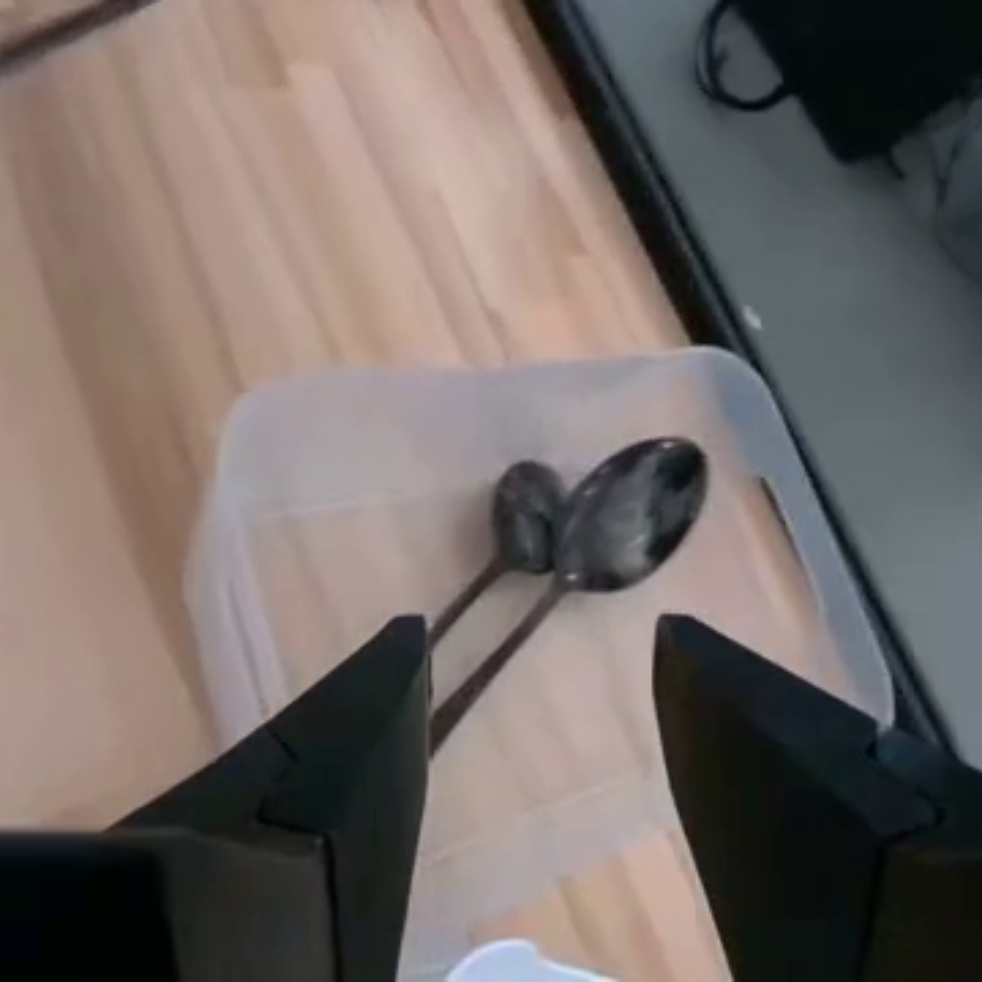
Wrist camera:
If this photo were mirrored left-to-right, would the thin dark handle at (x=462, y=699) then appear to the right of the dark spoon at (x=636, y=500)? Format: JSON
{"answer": "yes"}
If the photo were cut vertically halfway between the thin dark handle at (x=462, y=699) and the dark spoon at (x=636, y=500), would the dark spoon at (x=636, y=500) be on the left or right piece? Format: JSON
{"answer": "right"}
